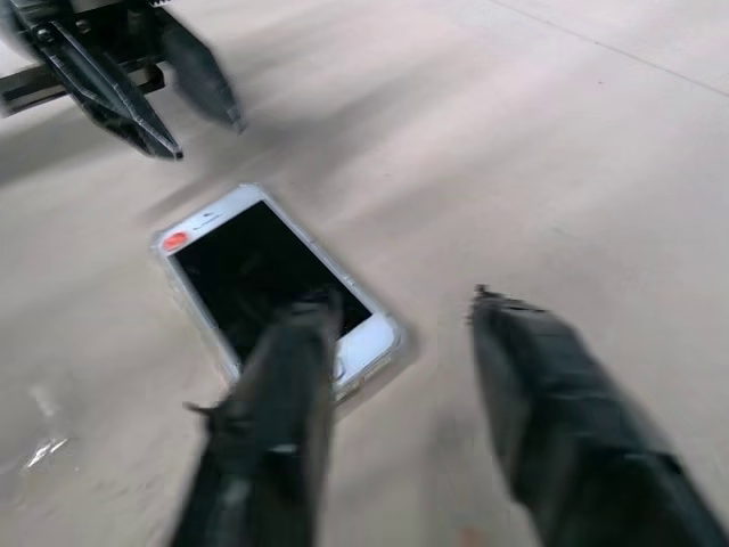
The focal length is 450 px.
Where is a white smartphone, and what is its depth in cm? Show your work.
Position in the image: (242, 261)
Endpoints: (221, 349), (321, 249)
Size in pixels = √((321 − 221)² + (349 − 249)²) = 141 px
Actual size ≈ 5.6 cm
Distance = focal length × actual size / size in pixels = 450 × 5.6 / 141 = 17.9 cm
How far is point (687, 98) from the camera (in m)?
0.20
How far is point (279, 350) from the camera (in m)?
0.07
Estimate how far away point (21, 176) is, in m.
0.26
